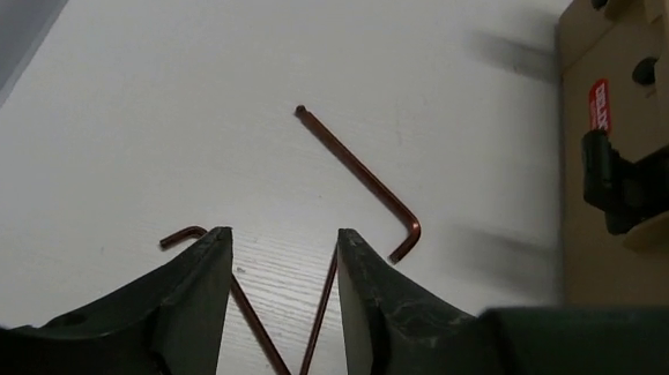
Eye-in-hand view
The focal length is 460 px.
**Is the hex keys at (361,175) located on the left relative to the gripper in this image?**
No

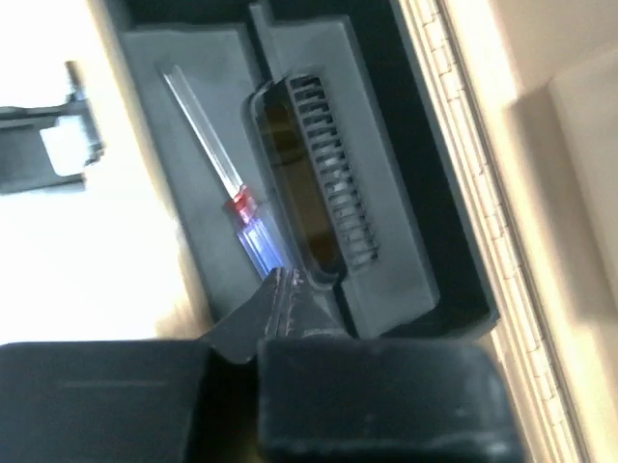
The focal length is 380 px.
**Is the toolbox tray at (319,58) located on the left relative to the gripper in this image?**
No

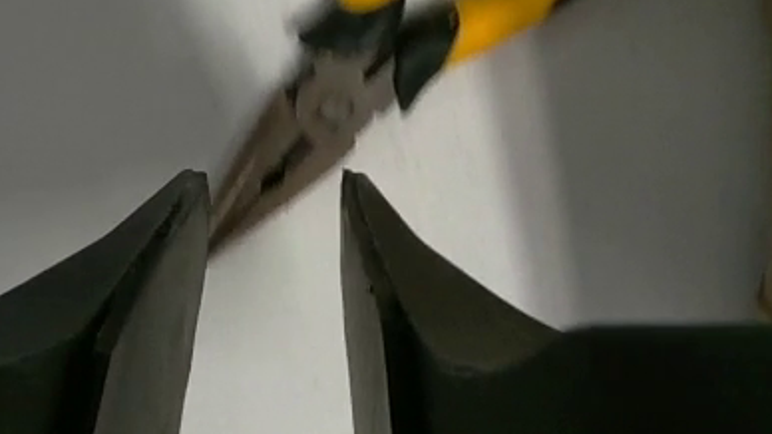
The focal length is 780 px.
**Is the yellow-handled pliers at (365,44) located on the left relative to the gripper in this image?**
No

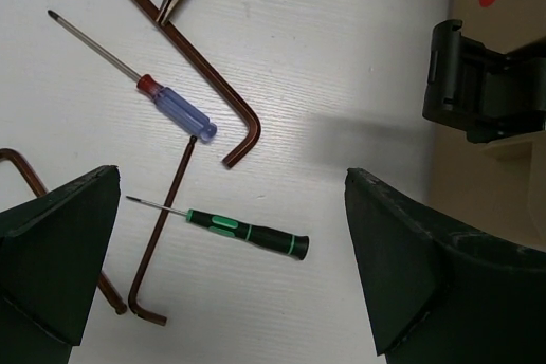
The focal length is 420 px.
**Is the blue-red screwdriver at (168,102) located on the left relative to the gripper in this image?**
Yes

